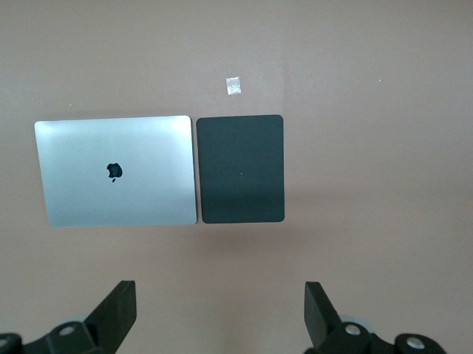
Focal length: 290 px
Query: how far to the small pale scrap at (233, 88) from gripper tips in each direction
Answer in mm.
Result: Right 1 mm, up 197 mm and forward 378 mm
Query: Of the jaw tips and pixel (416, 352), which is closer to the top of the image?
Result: The jaw tips
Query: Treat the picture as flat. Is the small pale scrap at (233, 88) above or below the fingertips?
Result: Above
